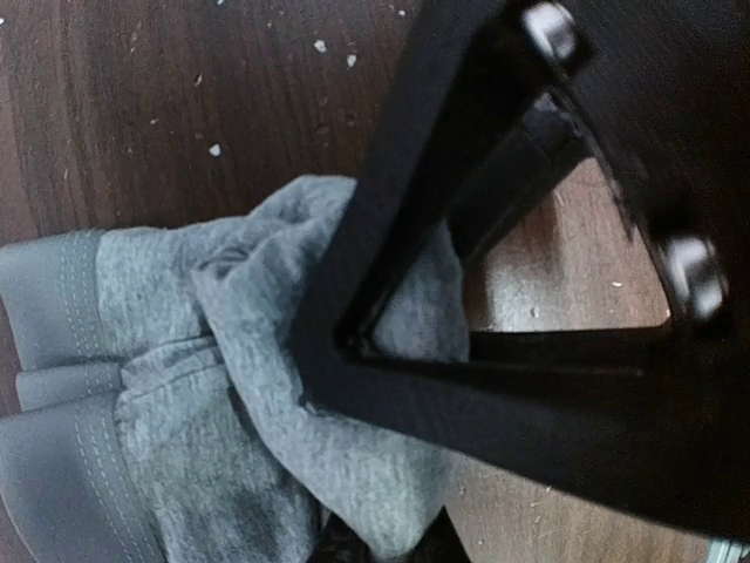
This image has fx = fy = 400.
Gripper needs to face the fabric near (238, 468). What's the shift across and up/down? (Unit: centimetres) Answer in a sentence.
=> To aim the arm at the fabric near (238, 468), jog it 3.4cm to the left and 1.9cm up.
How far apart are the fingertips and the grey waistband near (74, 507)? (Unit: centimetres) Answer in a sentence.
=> The distance separating the grey waistband near (74, 507) from the fingertips is 8.2cm.
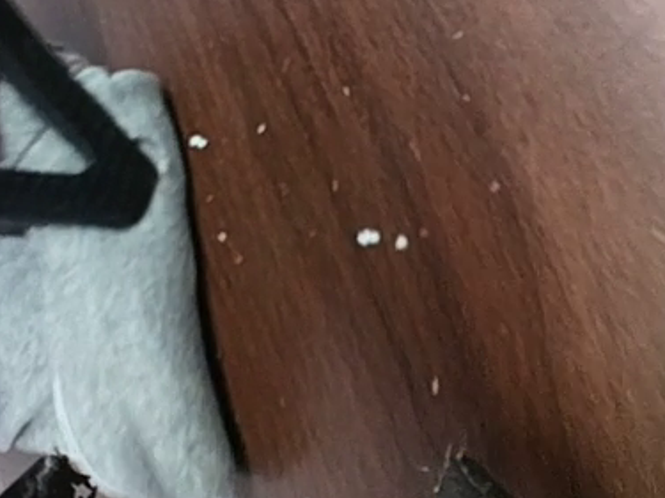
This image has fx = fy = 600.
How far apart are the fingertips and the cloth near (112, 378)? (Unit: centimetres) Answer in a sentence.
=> The distance separating the cloth near (112, 378) from the fingertips is 4.4cm.
